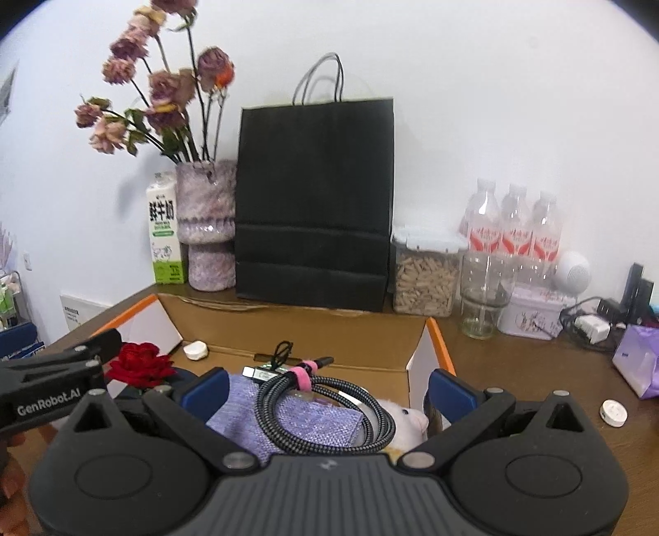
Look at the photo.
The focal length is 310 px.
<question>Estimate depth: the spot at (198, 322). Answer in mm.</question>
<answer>350 millimeters.</answer>
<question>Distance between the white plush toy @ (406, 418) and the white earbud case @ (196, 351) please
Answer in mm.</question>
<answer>253 millimeters.</answer>
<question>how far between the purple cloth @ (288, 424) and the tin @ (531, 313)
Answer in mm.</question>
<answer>406 millimeters.</answer>
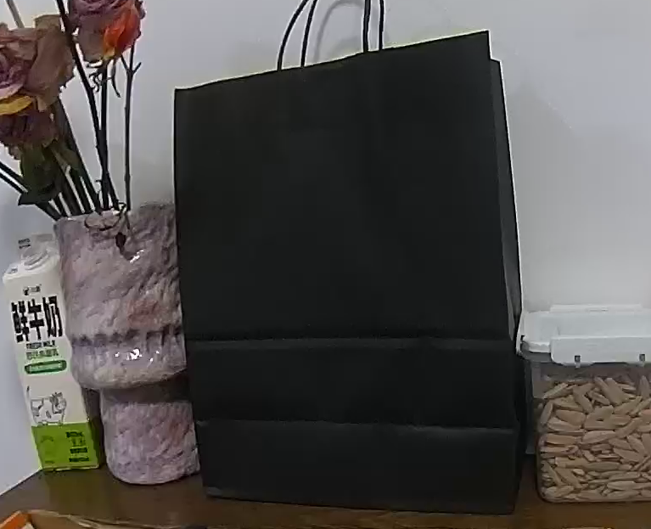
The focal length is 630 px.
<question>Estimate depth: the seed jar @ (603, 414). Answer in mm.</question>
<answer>384 millimeters.</answer>
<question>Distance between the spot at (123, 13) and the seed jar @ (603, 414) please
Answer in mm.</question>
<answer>411 millimeters.</answer>
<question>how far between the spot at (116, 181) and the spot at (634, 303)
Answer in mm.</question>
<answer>457 millimeters.</answer>
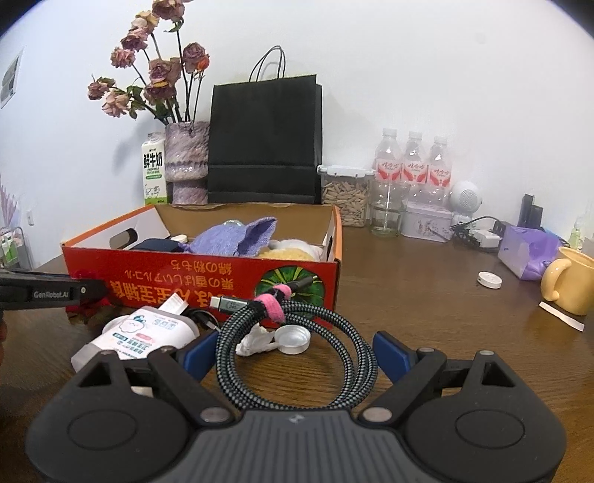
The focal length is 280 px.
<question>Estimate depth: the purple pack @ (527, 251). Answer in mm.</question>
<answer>343 millimeters.</answer>
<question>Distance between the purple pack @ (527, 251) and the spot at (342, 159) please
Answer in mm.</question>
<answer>466 millimeters.</answer>
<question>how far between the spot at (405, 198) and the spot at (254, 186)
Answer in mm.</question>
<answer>331 millimeters.</answer>
